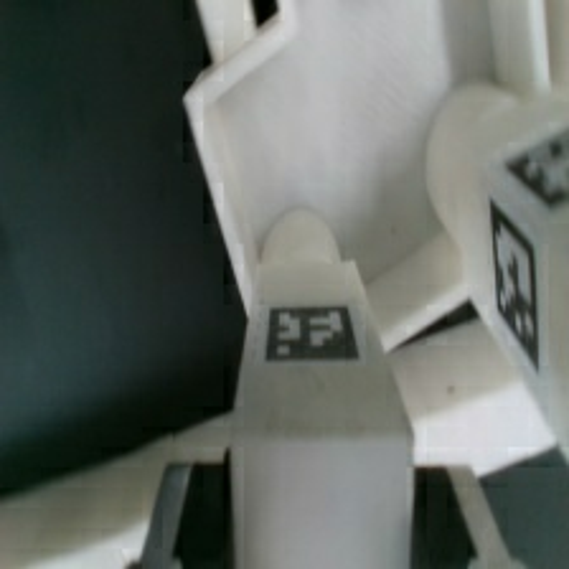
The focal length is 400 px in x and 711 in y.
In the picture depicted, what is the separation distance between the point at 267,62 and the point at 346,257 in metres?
0.052

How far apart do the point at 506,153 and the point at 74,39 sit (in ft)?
0.457

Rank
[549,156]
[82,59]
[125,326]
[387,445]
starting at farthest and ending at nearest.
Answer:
[125,326]
[82,59]
[549,156]
[387,445]

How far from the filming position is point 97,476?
0.172 meters

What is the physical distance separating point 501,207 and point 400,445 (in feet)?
0.179

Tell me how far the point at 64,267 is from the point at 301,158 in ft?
0.313

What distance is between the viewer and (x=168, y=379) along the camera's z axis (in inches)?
6.68

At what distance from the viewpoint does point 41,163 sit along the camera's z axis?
0.149 metres

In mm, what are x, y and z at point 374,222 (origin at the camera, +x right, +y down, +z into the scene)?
(34, -13, 157)

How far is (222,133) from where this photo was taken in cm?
14.4

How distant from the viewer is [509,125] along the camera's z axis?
11.6cm

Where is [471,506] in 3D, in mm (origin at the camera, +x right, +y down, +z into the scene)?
(34, 24, 75)

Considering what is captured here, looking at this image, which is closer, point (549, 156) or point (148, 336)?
point (549, 156)

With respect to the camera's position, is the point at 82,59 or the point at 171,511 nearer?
the point at 171,511

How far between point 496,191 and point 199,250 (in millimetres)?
104

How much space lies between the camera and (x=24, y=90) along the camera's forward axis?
14.3 centimetres

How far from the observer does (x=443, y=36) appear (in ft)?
0.470

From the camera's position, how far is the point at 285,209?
155mm

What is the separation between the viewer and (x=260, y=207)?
0.154 m

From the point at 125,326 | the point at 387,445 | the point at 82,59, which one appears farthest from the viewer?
the point at 125,326

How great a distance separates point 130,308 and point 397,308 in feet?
0.343

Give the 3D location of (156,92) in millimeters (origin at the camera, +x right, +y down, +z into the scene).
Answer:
(-48, -38, 145)

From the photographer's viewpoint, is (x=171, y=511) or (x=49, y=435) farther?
(x=49, y=435)
